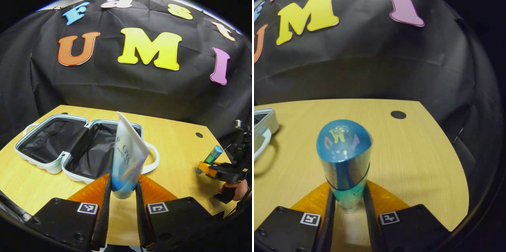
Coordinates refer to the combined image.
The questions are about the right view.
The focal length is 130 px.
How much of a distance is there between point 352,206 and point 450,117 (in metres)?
0.792

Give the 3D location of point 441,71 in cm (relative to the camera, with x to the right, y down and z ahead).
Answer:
(32.9, -30.8, 56.3)

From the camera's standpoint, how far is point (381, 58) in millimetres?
522

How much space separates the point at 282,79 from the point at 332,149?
725 mm

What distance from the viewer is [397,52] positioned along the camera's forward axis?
0.506m

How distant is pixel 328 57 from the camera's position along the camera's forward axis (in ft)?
1.616

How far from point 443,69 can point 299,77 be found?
724 mm

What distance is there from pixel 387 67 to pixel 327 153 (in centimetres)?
58.6

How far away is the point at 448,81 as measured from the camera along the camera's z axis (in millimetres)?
597

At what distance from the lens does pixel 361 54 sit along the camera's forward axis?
502mm

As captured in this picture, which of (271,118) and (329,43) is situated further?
(329,43)

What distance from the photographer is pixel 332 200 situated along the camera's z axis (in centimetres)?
9.2

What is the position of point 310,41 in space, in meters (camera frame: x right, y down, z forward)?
(-0.275, -0.456, 0.428)

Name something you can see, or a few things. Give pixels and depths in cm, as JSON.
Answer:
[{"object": "bottle", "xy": [344, 161], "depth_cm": 6.3}]

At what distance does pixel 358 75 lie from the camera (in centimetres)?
56.8

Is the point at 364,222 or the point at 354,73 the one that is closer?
the point at 364,222

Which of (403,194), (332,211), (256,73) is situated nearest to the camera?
(332,211)

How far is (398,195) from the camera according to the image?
0.204m
